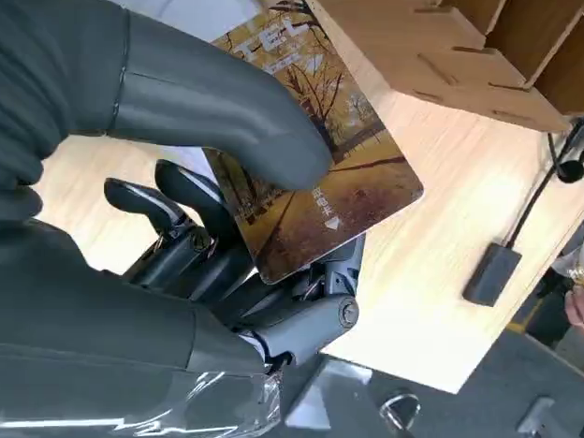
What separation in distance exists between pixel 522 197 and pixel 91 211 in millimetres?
411

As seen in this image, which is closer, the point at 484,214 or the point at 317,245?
the point at 317,245

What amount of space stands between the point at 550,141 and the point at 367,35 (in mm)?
282

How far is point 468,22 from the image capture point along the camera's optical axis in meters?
0.166

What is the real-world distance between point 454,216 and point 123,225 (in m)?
0.287

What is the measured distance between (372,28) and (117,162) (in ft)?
0.522

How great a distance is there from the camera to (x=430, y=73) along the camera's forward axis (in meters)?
0.225

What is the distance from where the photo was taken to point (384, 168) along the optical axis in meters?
0.111

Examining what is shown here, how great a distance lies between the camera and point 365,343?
15.20 inches

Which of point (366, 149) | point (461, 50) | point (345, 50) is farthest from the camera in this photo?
point (345, 50)

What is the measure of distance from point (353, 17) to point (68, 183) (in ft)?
0.588

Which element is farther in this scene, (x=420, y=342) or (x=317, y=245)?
(x=420, y=342)

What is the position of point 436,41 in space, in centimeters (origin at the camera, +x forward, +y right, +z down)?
(19.2, 7.0, -8.6)

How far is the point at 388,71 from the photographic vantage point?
0.259m

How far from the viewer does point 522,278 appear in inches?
19.47

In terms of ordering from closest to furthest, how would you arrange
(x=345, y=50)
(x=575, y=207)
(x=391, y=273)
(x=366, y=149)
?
(x=366, y=149) → (x=345, y=50) → (x=391, y=273) → (x=575, y=207)

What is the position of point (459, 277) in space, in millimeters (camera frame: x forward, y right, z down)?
(422, 181, 63)

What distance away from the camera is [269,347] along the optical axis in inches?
4.24

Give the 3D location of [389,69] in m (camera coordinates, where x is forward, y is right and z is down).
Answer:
(0.257, 0.063, -0.096)

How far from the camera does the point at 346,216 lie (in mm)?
112

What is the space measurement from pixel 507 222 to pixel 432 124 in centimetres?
18.5

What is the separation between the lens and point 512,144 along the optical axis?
0.379m

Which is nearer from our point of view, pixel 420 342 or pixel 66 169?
pixel 66 169
